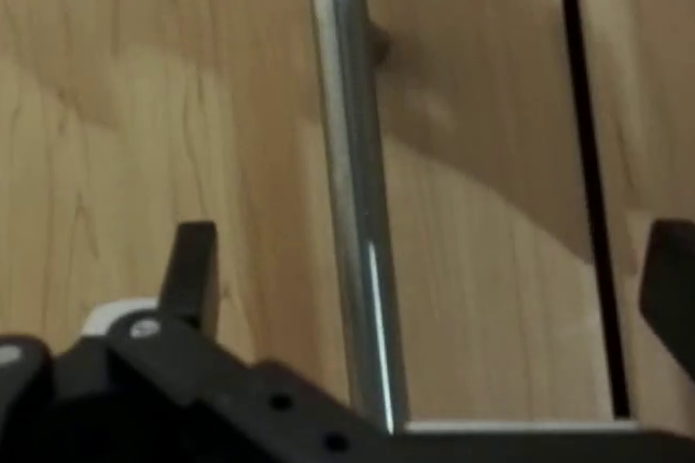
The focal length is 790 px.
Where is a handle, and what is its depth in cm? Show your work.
Position in the image: (352, 138)
Opposite edges: (325, 141), (379, 135)
Apparent size = sqrt((379 - 325)^2 + (141 - 135)^2) = 54 px
True size ≈ 1.1 cm
Depth = focal length * true size / apparent size = 790 * 1.1 / 54 = 16.1 cm
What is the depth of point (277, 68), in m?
0.203
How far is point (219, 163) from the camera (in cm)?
20.7
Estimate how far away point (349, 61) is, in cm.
16.3
